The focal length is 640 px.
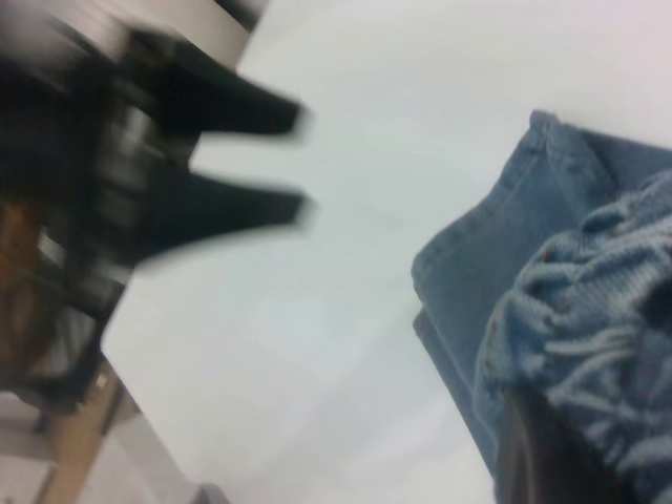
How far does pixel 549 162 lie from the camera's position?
42.3cm

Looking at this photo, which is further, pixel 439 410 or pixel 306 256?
pixel 306 256

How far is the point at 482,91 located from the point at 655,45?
13.8cm

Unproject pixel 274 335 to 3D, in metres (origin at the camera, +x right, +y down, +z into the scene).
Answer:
(-0.055, 0.077, 0.626)

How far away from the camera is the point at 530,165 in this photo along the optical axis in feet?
1.43

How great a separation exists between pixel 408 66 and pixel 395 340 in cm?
27.6

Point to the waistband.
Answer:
(588, 327)

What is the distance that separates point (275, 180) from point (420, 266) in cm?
30.9

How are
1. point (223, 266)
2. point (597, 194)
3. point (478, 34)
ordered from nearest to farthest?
point (597, 194), point (478, 34), point (223, 266)

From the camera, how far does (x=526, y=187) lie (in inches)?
17.09

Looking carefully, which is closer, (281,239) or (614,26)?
(614,26)

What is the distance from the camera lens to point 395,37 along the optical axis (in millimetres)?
650

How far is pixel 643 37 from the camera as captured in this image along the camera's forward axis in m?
0.42

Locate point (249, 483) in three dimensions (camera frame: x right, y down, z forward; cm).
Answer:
(-7.1, 20.0, 56.8)

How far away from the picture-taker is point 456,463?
41.1 centimetres

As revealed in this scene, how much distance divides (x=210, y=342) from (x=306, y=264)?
0.551 feet

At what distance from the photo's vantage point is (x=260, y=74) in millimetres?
877

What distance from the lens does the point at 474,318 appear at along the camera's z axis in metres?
0.42
